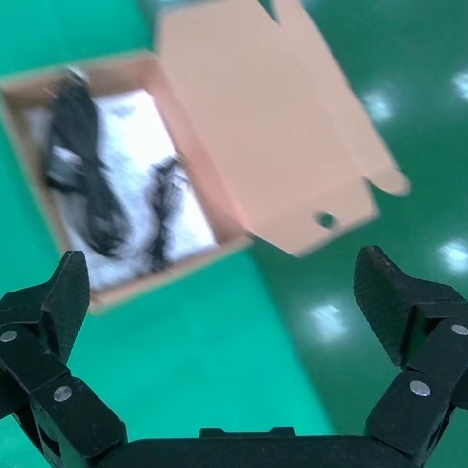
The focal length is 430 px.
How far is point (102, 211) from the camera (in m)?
0.442
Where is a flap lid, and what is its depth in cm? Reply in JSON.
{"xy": [241, 78], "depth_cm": 50.2}
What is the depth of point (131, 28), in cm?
55.4
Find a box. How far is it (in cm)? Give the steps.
Location: (281, 148)
Opposite edges: (157, 33), (243, 247)
Size in pixels = √((243 - 157)² + (247 - 33)²) = 231 px
True size ≈ 26.5 cm
Distance = focal length · true size / size in pixels = 430 · 26.5 / 231 = 49.3 cm
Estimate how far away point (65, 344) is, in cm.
12.1
